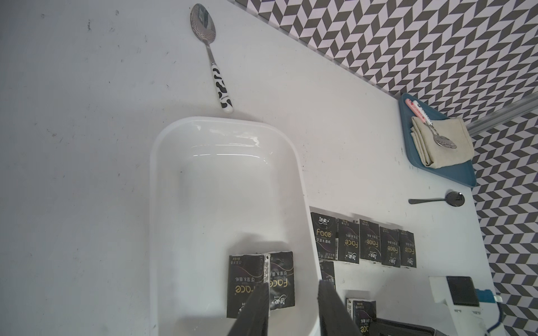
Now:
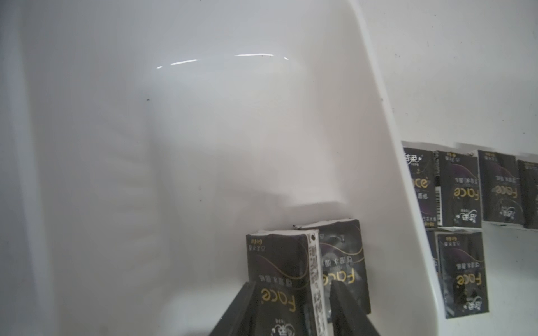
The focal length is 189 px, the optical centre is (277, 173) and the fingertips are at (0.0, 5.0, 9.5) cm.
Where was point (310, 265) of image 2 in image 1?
[264, 271]
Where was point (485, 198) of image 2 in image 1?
[361, 246]
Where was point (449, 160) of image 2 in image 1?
[343, 224]
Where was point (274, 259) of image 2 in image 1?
[246, 268]
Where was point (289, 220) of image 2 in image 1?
[253, 249]
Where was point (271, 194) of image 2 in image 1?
[245, 233]
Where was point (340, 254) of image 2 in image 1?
[280, 269]
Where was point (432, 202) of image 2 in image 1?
[333, 245]
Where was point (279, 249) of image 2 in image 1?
[249, 262]
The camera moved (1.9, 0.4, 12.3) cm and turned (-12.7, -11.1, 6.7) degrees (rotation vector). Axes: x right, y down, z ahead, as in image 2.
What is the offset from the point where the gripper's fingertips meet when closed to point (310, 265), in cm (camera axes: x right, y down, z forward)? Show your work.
In image 1: (264, 271)
Lens distortion: small, but non-square pixels can throw off triangulation
Depth ~ 10.7 cm
Right of the camera ~ 1.9 cm
Down from the camera ~ 4.9 cm
Offset = (right, down, depth) - fingertips = (1.9, 4.9, 10.7) - (0.0, 5.0, 9.5) = (1.9, -0.1, 1.2) cm
Between the fingers? maybe
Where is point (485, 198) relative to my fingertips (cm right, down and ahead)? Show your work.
In image 1: (361, 246)
Lens distortion: small
Without the rotation = (361, 246) rotated by (12.7, 11.1, -6.7) degrees = (409, 194)
Parallax in x = 409 - 485 = -76 px
Pixels from centre = 409 - 277 = 132 px
Depth = (focal length * move right - pixels from centre * move ahead) / parallax = (189 * 1.9 - 132 * 12.3) / (-76) = (359.1 - 1623.6) / (-76) = -1264.5 / (-76) = 16.6 cm
Right of the camera ~ 18.3 cm
Down from the camera ~ 2.0 cm
Offset = (right, down, depth) - fingertips = (18.3, 2.0, 16.6) - (0.0, 5.0, 9.5) = (18.3, -3.0, 7.1) cm
Between the fingers? no
